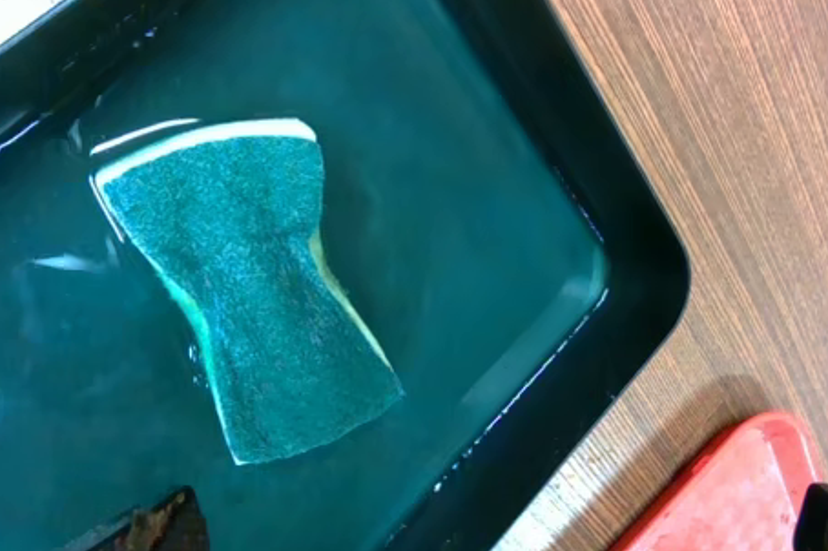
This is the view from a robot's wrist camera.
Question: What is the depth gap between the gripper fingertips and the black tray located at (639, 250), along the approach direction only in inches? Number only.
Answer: 5.9

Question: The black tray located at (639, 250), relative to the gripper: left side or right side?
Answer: right

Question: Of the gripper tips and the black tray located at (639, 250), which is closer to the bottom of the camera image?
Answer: the gripper tips

